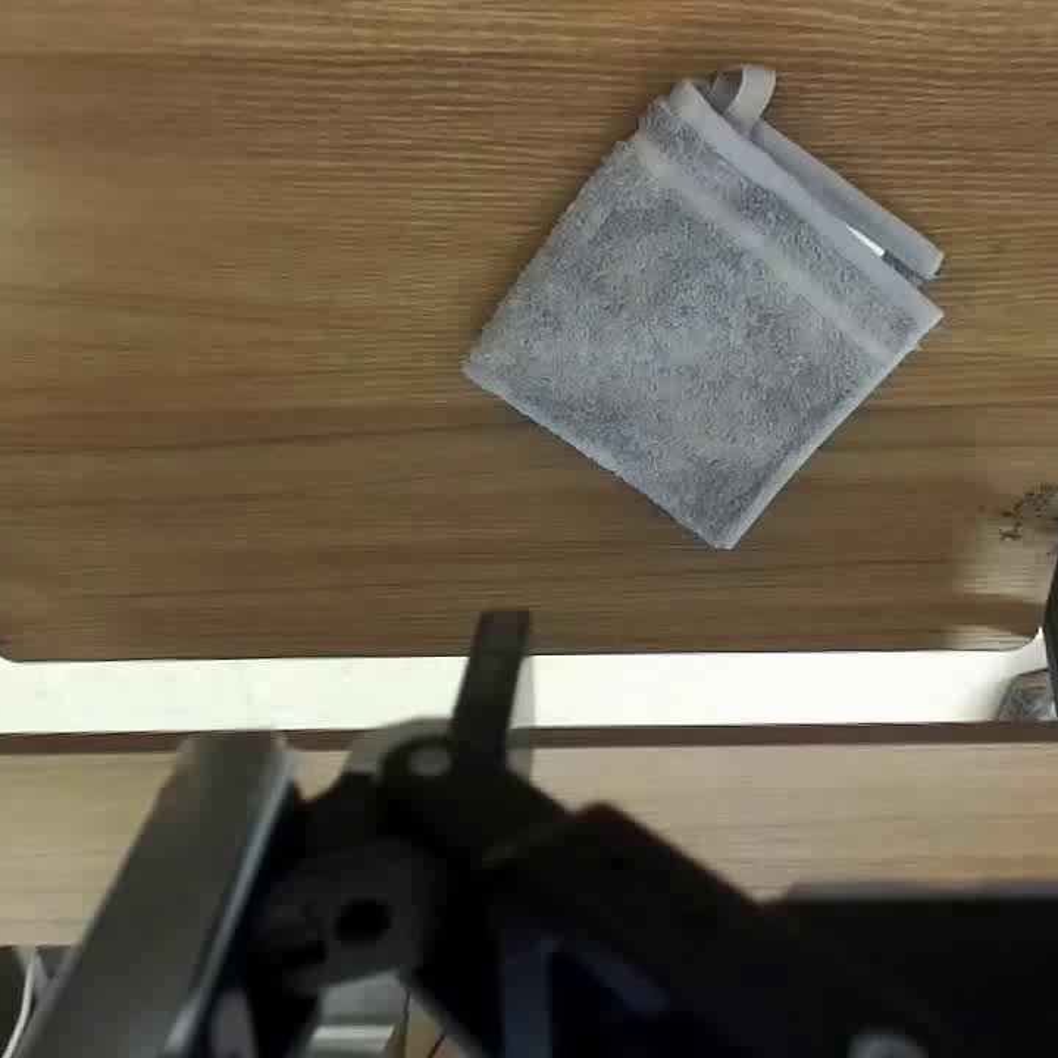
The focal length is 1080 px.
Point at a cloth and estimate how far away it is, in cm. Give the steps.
Pixel: (704, 315)
Endpoints: (582, 455), (832, 171)
Size in pixels = √((832 − 582)² + (455 − 171)²) = 378 px
True size ≈ 18.5 cm
Depth = focal length × true size ÷ size in pixels = 1080 × 18.5 ÷ 378 = 52.9 cm
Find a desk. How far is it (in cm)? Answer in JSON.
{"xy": [193, 324], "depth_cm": 53.7}
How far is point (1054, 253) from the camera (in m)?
0.521
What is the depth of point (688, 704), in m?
1.519
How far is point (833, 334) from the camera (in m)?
0.529
